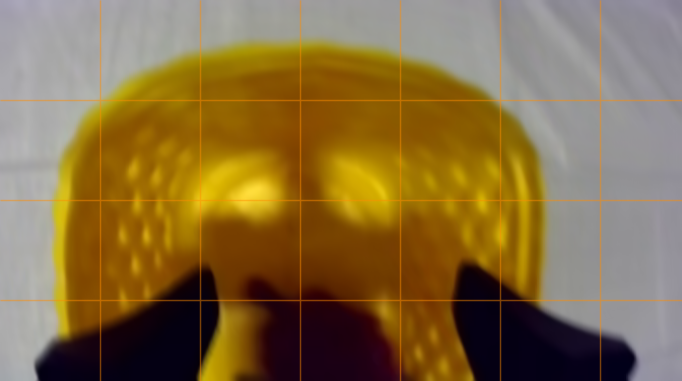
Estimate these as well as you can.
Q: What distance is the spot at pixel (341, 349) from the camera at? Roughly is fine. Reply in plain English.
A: Close to 22 centimetres.
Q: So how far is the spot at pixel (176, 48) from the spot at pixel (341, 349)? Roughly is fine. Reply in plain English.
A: Just about 21 centimetres.
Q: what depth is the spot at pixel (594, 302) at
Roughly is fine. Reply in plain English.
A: 26 centimetres, roughly.
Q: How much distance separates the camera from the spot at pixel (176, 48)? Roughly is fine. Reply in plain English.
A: 22 centimetres.
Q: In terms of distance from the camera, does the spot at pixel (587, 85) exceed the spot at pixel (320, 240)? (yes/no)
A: Yes.
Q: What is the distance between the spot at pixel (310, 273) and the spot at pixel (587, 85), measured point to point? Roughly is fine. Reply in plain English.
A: It's about 25 centimetres.
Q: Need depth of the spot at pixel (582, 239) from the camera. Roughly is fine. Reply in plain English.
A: Depth: 26 centimetres.
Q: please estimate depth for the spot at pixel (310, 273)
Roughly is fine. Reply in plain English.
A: Approximately 22 centimetres.
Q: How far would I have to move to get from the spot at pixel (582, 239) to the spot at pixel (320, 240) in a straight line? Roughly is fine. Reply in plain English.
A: About 19 centimetres.
